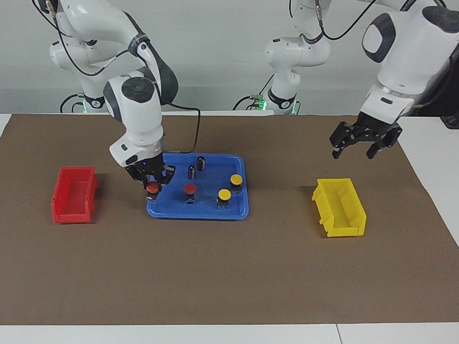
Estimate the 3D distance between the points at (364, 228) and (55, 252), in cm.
95.0
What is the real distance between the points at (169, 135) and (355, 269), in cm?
78.2
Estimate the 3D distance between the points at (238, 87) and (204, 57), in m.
0.33
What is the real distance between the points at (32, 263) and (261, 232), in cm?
70.4
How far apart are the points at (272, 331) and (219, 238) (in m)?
0.29
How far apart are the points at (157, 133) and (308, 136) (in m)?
0.75
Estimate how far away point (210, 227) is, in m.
0.95
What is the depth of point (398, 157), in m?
1.13
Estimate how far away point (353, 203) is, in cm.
95.2
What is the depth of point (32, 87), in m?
1.85
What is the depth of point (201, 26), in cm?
157.4
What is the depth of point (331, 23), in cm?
156.5
